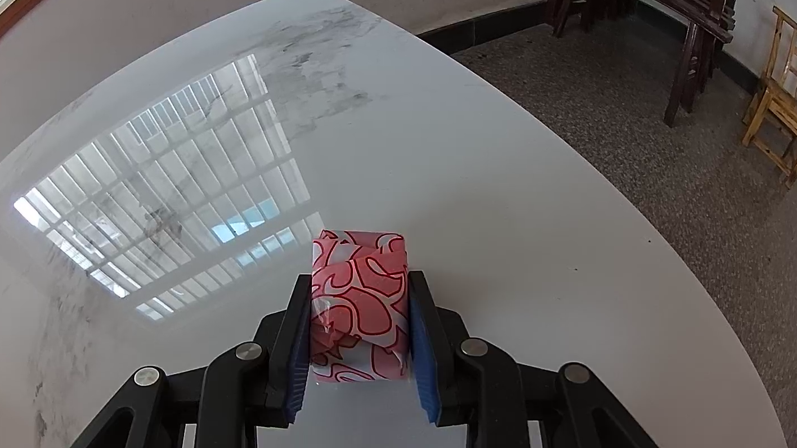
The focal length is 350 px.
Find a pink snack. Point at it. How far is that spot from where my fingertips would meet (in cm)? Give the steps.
Where the fingertips would meet: pixel (363, 291), depth ≈ 12.9 cm
Pink snack: pixel (360, 292), depth ≈ 9.9 cm
Forward = object depth - fingertip depth = 9.9 - 12.9 = -3.0 cm
Right of the fingertips ≈ -0.1 cm
Down from the fingertips ≈ -0.8 cm
Straight-line distance = sqrt(forward^2 + right^2 + down^2) = sqrt((-3.0)^2 + (-0.1)^2 + (-0.8)^2) = 3.1 cm
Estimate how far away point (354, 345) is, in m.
0.09
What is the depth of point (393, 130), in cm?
19.0
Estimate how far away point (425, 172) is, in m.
0.17
